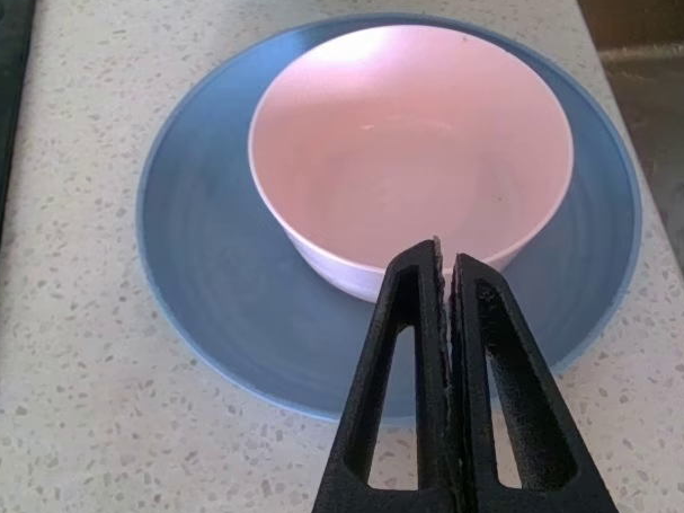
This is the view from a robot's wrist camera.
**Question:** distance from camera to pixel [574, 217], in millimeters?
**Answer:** Maybe 285 millimeters.

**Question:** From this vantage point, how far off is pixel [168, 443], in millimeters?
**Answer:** 271 millimeters or so.

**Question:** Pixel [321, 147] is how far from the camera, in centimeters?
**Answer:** Somewhere near 31.4 centimeters.

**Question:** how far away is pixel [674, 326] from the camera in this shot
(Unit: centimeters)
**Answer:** Estimated at 28.6 centimeters.

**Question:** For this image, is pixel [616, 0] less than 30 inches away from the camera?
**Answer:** Yes.

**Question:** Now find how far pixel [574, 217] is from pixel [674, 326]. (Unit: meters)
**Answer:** 0.060 meters

